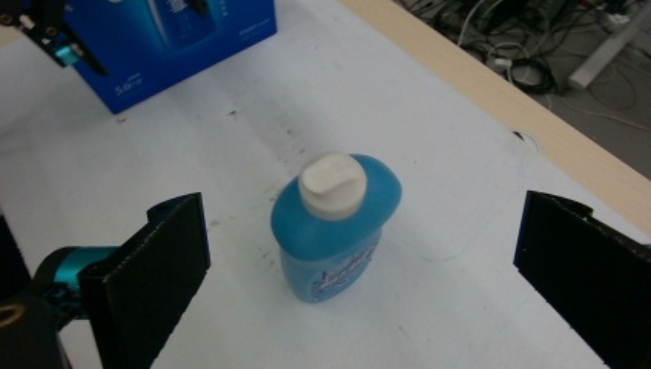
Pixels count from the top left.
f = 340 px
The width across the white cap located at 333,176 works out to 0.031m.
